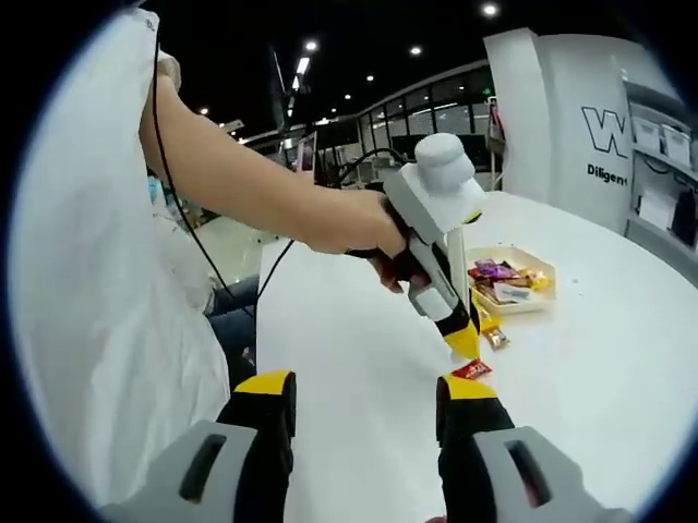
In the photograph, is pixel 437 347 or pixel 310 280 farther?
pixel 310 280

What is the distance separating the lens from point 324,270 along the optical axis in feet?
1.742

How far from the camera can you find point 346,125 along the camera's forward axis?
105.58 inches

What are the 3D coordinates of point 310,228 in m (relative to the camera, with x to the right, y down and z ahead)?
(-0.043, -0.037, 0.189)

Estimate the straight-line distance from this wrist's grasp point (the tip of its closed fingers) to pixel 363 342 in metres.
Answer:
0.199

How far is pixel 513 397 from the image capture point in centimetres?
19.3

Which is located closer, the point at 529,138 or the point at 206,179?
the point at 206,179

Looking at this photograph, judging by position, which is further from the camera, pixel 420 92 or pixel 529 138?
pixel 420 92

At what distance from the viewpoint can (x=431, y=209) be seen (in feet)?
0.540

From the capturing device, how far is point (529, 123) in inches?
58.75

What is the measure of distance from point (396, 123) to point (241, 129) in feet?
12.071

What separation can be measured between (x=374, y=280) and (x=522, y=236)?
1.484ft

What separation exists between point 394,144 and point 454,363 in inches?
122.76

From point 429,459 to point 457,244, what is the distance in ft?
0.688

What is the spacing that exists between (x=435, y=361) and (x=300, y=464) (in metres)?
0.205

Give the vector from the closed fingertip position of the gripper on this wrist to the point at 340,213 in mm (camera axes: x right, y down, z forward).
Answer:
(-28, -103, 57)

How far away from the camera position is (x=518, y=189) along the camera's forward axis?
1.959 m

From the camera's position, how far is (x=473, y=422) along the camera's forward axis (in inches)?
2.41

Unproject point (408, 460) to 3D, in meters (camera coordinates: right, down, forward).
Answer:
(0.045, 0.183, 0.164)

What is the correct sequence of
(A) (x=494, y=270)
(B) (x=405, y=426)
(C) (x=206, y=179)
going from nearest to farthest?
(C) (x=206, y=179)
(B) (x=405, y=426)
(A) (x=494, y=270)

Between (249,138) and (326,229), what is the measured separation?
6.074 m

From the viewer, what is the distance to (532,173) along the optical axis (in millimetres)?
1716

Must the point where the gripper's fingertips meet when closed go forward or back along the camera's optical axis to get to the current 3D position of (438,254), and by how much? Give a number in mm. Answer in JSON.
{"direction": "forward", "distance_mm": 71}

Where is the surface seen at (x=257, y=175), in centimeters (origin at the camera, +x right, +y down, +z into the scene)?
(-8.8, -8.1, 16.9)

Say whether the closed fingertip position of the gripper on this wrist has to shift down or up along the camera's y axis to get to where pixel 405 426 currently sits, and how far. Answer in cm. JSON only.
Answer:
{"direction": "down", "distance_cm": 10.7}

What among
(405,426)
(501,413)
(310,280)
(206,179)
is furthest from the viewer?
(310,280)

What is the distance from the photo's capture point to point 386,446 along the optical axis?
18.2 centimetres
